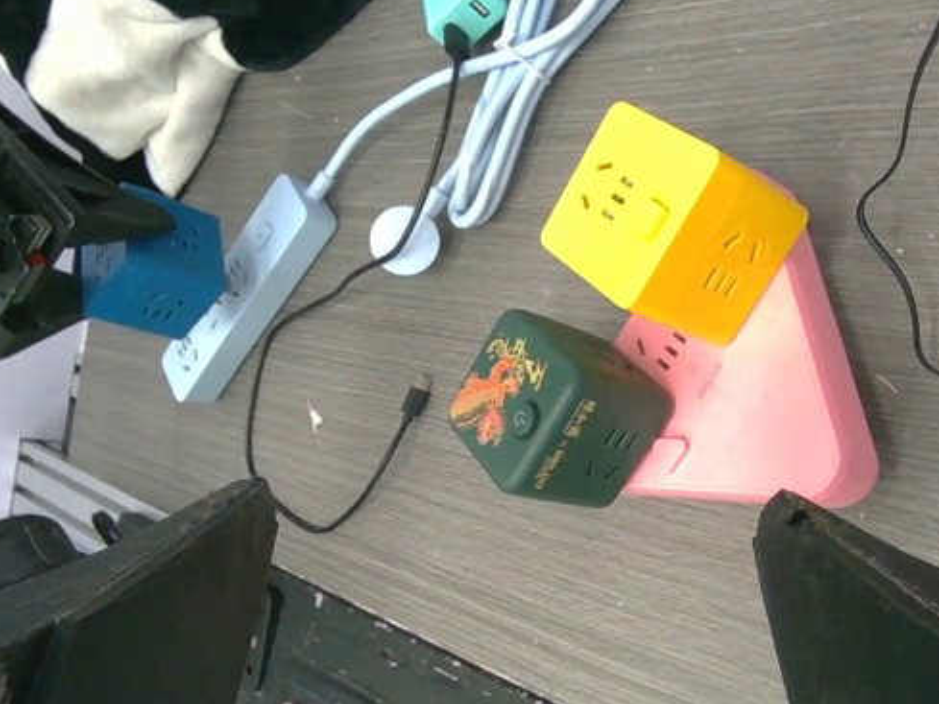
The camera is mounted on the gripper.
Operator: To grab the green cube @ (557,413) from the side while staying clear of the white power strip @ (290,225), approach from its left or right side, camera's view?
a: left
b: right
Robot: b
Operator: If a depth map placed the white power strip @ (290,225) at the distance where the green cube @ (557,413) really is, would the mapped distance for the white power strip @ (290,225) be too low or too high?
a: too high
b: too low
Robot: b
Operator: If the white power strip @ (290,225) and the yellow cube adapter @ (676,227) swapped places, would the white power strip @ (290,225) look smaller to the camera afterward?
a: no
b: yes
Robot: a
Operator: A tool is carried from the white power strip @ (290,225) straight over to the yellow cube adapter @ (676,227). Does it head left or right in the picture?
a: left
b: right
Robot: b
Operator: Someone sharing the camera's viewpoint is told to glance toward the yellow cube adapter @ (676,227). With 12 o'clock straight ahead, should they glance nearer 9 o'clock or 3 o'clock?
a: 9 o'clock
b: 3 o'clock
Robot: b
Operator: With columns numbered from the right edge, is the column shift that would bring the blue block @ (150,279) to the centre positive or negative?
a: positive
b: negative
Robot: b
